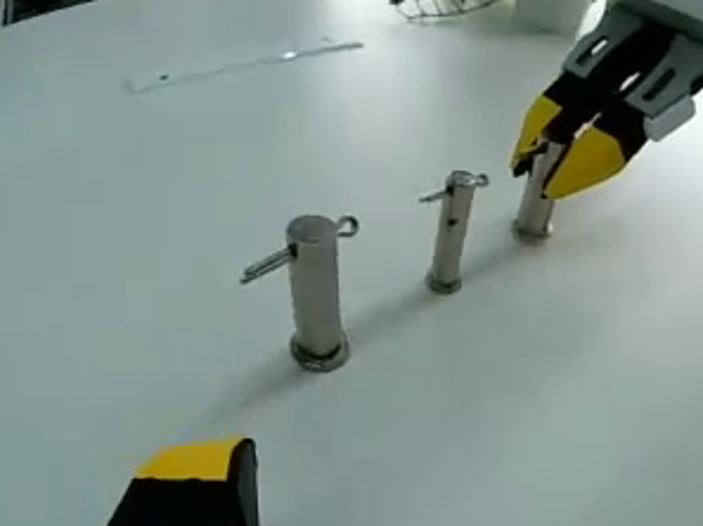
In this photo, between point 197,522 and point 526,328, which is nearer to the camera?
point 197,522

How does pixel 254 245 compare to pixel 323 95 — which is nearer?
pixel 254 245

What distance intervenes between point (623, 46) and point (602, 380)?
19.3 centimetres

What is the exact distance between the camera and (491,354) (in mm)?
223

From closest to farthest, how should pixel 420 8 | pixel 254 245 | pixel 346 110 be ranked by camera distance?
pixel 254 245 → pixel 346 110 → pixel 420 8

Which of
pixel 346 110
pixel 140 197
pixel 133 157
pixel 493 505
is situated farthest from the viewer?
pixel 346 110

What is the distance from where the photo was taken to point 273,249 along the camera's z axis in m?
0.278

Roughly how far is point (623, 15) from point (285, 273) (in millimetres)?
249

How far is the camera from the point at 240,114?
41.2 centimetres

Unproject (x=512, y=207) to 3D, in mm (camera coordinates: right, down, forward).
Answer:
(106, -37, 318)

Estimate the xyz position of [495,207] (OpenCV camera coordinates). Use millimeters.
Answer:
(94, -37, 318)

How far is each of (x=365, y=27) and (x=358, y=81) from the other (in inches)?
9.15

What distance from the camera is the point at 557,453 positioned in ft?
0.592

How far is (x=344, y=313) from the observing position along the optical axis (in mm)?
243

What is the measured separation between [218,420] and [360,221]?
151 mm

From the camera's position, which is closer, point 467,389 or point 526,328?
point 467,389

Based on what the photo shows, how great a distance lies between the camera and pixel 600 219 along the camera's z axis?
0.313 metres

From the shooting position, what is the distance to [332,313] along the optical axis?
0.203 m

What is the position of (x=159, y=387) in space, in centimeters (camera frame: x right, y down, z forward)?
(-8.8, 5.3, 20.6)

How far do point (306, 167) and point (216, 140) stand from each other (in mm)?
84

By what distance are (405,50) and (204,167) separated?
1.142ft

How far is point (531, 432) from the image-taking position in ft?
0.621

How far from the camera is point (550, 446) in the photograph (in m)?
0.183
